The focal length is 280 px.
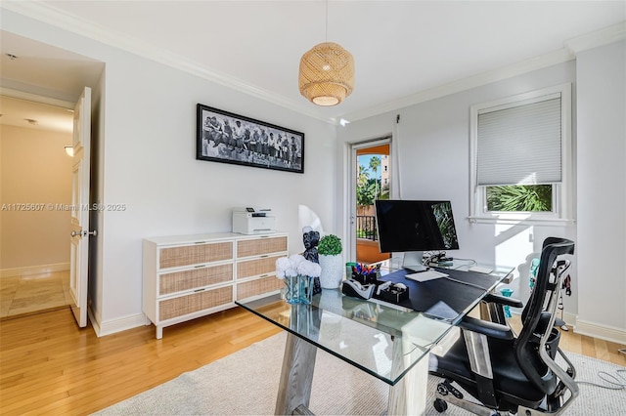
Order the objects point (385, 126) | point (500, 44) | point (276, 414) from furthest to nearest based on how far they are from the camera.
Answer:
point (385, 126)
point (500, 44)
point (276, 414)

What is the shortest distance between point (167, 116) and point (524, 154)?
12.0 feet

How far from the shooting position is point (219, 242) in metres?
2.71

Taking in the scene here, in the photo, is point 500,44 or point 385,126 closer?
point 500,44

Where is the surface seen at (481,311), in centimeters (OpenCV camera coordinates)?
(115, 70, 187)

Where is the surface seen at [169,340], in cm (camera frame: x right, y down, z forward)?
(-123, 113, 236)

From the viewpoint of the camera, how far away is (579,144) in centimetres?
246

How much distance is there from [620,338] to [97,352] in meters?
4.22

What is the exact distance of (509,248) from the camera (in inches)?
114

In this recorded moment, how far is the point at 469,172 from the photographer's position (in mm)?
3184

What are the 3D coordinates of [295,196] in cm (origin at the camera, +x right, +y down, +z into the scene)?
(-25, -16, 399)

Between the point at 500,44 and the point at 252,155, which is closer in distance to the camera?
the point at 500,44

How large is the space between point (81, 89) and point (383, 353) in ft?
12.8

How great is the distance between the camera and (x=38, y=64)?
2.48 meters

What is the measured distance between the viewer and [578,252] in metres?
2.47

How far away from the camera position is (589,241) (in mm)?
2414

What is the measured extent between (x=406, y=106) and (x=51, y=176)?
19.2ft

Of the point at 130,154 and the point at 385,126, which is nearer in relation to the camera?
the point at 130,154

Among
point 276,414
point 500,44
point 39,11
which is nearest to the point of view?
point 276,414

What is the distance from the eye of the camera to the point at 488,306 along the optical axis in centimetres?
178

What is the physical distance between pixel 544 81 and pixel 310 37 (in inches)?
92.2

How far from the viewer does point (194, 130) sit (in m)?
2.95

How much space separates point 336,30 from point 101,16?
188cm
